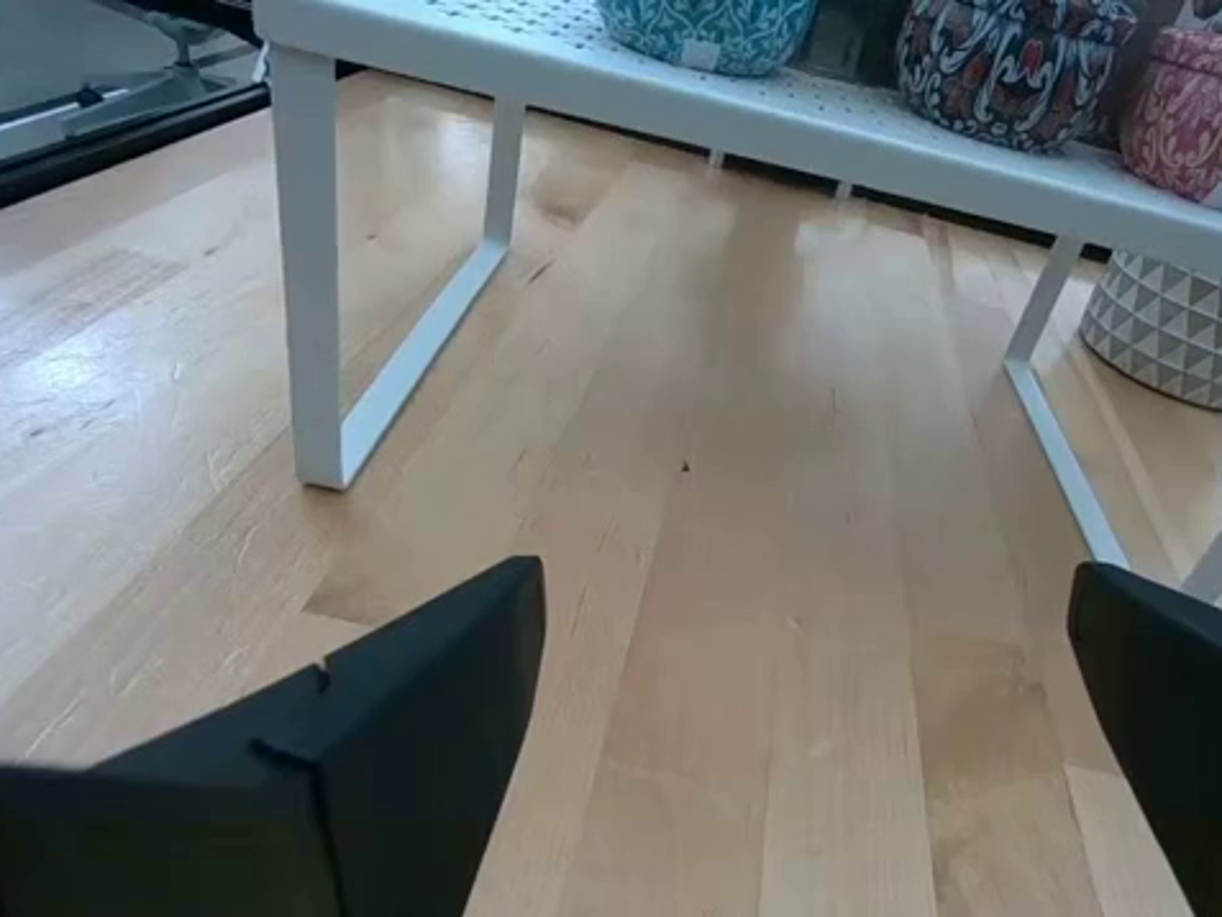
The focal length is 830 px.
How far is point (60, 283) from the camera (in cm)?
34.2
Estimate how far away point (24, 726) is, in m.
0.197
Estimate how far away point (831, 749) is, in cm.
24.6
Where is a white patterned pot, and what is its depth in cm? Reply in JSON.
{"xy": [1213, 336], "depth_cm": 48.0}
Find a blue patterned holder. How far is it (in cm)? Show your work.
Location: (705, 47)
Opposite edges: (613, 38), (803, 38)
Size in pixels = 803 − 613 = 190 px
True size ≈ 5.0 cm
Distance = focal length × true size ÷ size in pixels = 830 × 5.0 ÷ 190 = 21.8 cm
